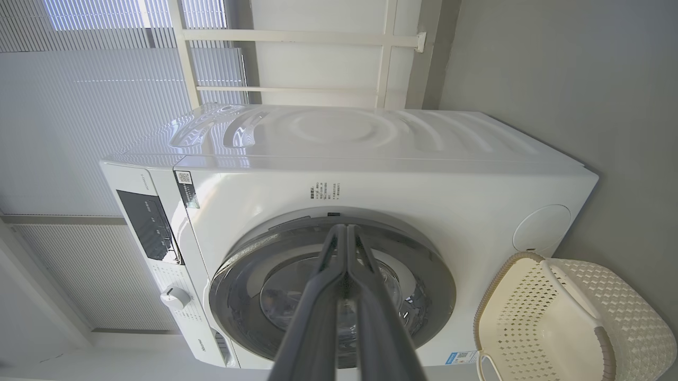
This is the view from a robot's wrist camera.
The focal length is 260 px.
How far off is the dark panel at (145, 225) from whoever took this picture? 41.7 cm
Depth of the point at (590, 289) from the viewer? 32.1 cm
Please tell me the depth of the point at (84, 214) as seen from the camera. 127.3 cm
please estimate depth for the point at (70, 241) 129.7 cm
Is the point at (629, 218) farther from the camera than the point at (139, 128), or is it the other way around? the point at (139, 128)
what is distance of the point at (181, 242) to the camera 43.3 cm
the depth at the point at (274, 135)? 49.1 cm
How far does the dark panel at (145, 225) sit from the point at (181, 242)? 6.2 cm
